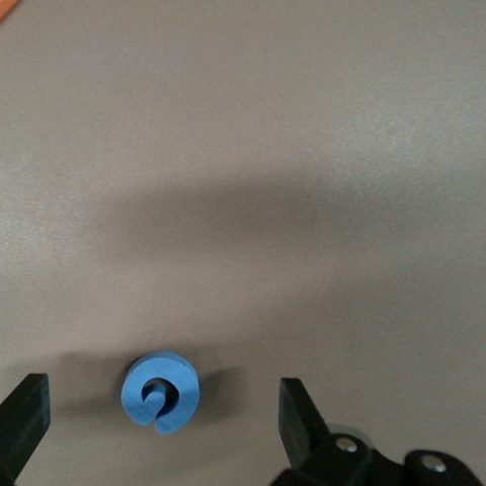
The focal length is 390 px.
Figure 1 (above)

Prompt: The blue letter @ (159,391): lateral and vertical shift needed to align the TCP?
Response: 0.2 cm to the left; 0.2 cm up.

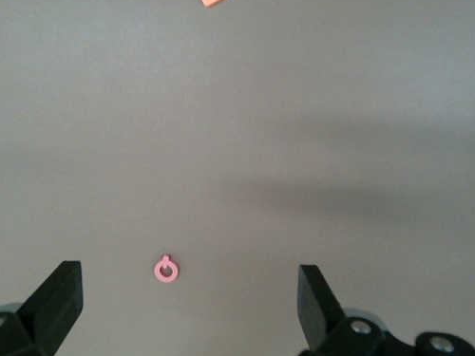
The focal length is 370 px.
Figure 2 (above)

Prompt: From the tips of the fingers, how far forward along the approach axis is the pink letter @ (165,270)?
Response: About 33.5 cm.

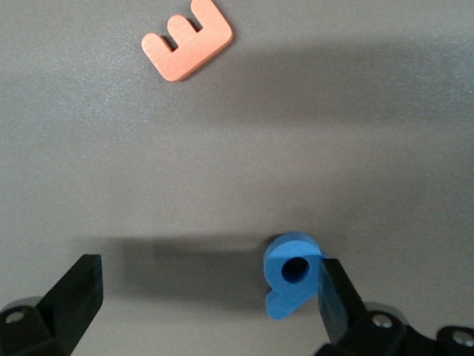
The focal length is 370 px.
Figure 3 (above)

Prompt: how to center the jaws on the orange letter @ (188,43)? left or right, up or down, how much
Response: 0.7 cm to the left; 9.9 cm up.

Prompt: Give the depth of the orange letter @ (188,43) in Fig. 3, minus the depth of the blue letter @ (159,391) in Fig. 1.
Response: -2.5 cm.

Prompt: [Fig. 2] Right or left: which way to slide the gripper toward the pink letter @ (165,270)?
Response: Left.

